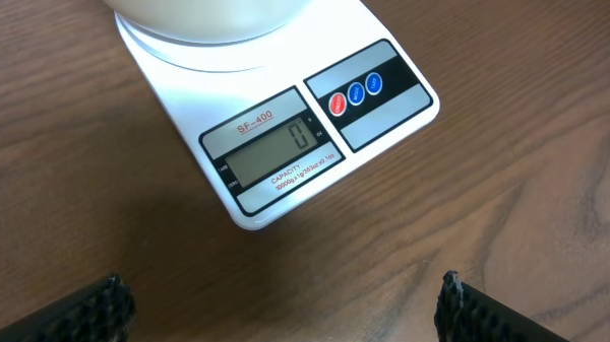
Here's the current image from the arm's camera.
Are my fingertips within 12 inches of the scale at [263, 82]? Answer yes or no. Yes.
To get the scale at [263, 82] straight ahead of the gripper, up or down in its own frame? Up.
